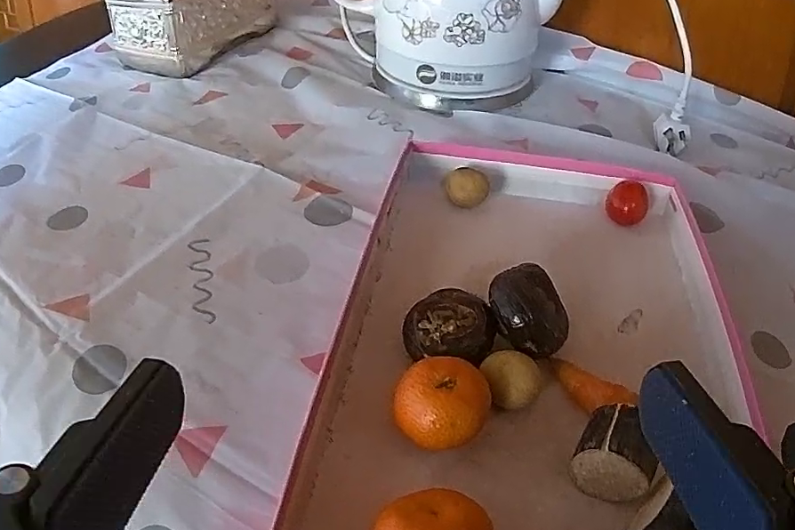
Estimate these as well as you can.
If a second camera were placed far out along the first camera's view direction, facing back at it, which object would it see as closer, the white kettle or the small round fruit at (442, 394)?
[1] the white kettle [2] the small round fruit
1
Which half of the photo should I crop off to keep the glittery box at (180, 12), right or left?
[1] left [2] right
2
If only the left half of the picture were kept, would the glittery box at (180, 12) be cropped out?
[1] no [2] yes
1
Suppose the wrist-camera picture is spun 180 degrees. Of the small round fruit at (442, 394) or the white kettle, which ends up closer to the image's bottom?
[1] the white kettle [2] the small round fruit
1
